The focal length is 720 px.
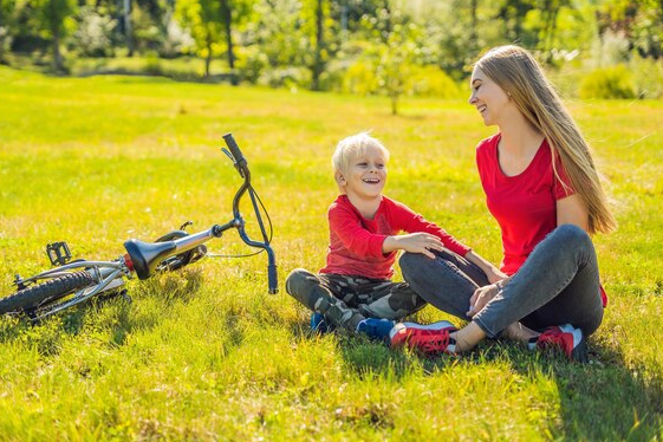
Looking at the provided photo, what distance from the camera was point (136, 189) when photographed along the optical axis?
10.2m

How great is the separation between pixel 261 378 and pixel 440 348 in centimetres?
104

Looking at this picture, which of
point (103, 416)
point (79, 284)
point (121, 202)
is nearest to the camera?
point (103, 416)

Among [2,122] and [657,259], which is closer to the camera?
[657,259]

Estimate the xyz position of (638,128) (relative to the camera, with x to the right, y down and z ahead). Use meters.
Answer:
(7.63, -2.31, 17.90)

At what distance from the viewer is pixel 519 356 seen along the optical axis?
4005 millimetres

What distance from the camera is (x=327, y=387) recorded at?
11.9ft

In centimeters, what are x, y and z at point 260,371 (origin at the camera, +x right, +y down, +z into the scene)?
(-37, 80, 379)

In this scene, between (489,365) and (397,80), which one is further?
(397,80)

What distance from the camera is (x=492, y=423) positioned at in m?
3.24

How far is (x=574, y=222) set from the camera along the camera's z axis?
4.25 metres

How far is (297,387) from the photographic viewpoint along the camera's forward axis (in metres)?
3.64

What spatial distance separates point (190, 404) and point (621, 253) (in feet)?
15.7

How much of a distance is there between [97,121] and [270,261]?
16061 mm

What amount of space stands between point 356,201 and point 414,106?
2414 cm

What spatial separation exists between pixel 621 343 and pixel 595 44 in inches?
1296

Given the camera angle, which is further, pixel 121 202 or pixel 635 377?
pixel 121 202

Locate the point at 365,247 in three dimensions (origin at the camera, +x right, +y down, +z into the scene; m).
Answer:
(0.22, 0.17, 4.54)

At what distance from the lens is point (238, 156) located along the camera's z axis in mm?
4610

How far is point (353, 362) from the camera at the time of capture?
3.92m

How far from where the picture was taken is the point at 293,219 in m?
8.35

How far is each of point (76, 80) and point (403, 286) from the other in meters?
35.9

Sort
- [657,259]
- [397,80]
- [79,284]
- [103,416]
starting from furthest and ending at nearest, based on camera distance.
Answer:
[397,80] > [657,259] > [79,284] > [103,416]
